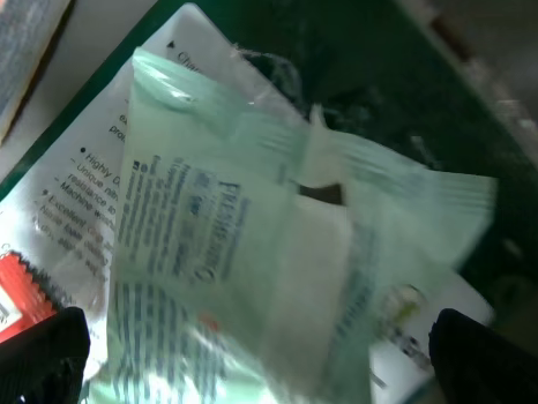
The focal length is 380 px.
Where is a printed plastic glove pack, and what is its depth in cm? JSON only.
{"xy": [260, 267], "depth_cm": 10.4}
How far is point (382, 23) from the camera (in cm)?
10.1
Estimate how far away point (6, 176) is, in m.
0.101
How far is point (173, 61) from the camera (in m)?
0.100
